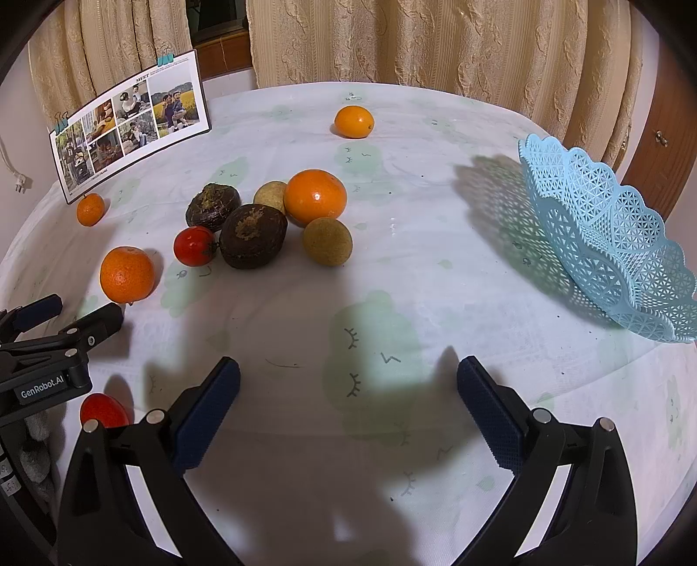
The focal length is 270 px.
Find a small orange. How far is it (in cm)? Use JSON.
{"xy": [316, 193], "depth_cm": 14.2}
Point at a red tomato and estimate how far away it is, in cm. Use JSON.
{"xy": [194, 244], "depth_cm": 13.7}
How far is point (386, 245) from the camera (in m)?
0.155
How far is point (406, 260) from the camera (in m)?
0.148
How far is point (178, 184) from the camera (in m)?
0.215
